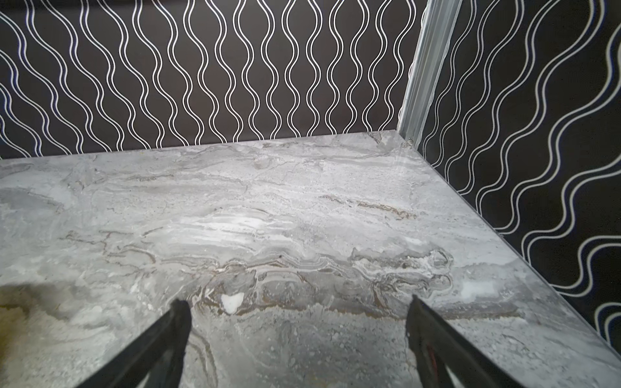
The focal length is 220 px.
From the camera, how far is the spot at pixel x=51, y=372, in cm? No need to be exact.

17 centimetres

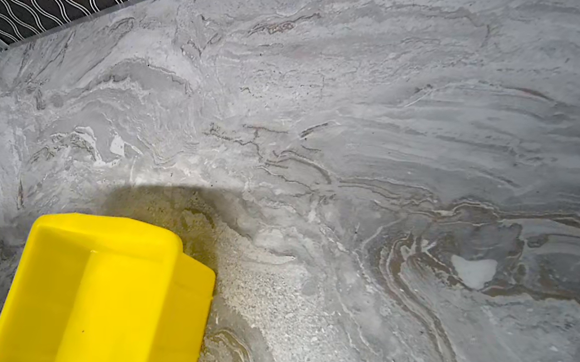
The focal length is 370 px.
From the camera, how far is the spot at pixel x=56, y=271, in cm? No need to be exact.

32 centimetres

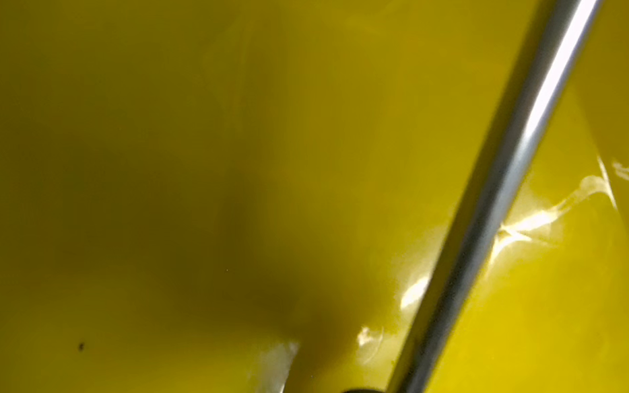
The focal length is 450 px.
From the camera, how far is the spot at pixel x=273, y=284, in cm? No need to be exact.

12 centimetres

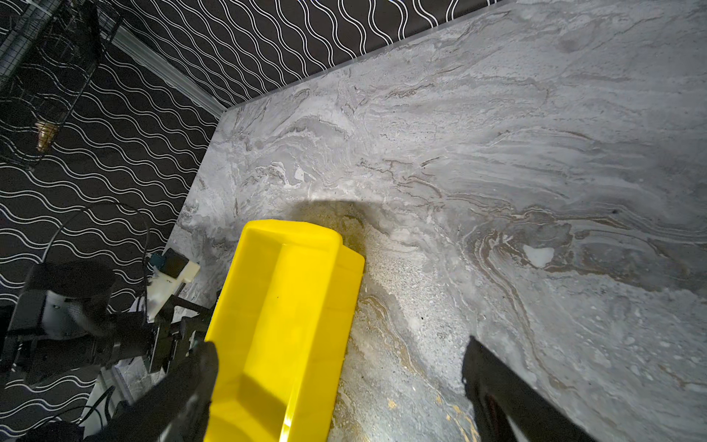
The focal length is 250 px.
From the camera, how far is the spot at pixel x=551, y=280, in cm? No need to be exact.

21 centimetres

